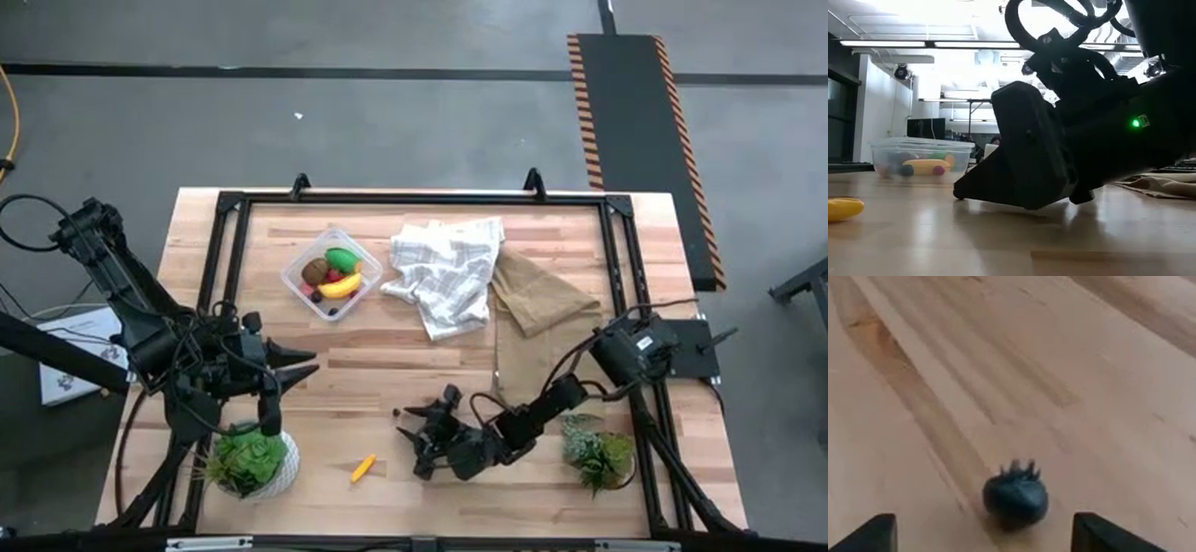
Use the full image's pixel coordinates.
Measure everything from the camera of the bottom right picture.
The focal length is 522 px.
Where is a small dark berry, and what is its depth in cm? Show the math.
Position in the image: (1013, 499)
Opposite edges: (1002, 468), (1031, 526)
Apparent span = √((1031 − 1002)² + (526 − 468)²) = 65 px
Actual span ≈ 1.4 cm
Distance from the camera = focal length × actual span / apparent span = 522 × 1.4 / 65 = 11.2 cm
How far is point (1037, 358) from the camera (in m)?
0.179
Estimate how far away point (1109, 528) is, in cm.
9.5
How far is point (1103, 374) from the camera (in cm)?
16.9
